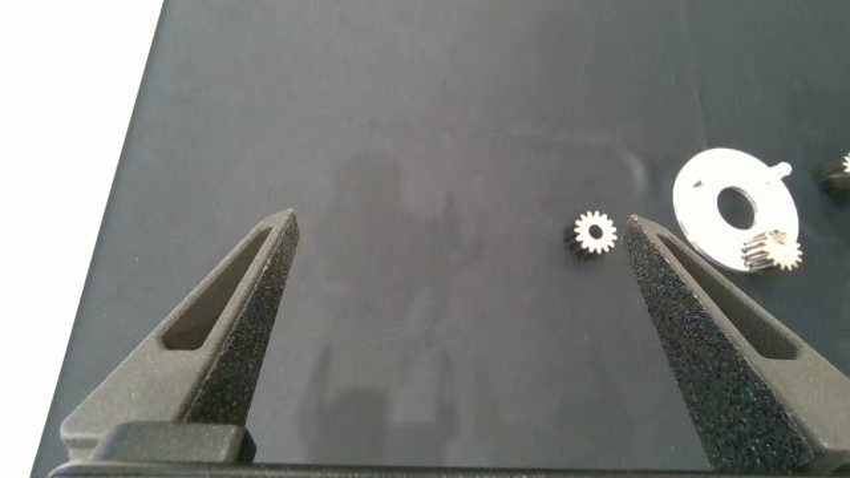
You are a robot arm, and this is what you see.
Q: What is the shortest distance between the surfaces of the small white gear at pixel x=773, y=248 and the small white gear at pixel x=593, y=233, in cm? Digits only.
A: 14.6
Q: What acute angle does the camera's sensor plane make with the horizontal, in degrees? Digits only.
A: 18
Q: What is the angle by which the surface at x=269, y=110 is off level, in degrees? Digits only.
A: 0
